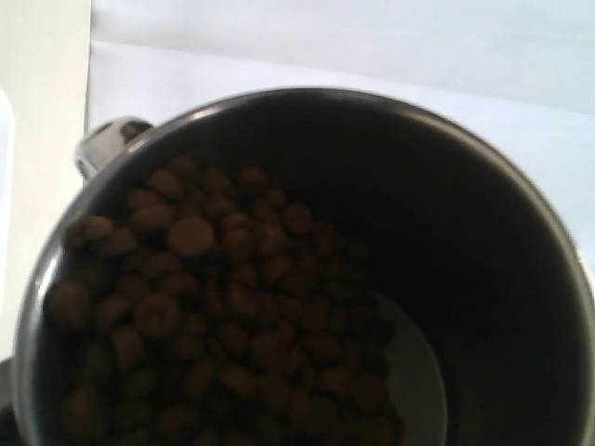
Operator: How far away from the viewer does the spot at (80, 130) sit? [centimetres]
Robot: 58.2 cm
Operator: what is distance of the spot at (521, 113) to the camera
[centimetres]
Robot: 54.9 cm
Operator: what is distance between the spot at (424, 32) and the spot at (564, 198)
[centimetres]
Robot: 26.5 cm
